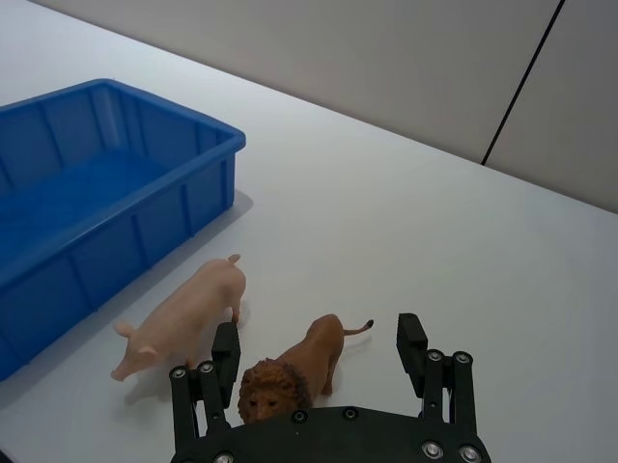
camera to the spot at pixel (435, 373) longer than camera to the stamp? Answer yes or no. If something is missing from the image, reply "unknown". unknown
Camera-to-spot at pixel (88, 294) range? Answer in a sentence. The camera's distance to the spot at pixel (88, 294) comes out to 240 mm.
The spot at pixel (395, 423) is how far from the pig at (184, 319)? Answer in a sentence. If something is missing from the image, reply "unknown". The 3D distance between the pig at (184, 319) and the spot at pixel (395, 423) comes to 142 mm.
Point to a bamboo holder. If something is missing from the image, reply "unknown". unknown
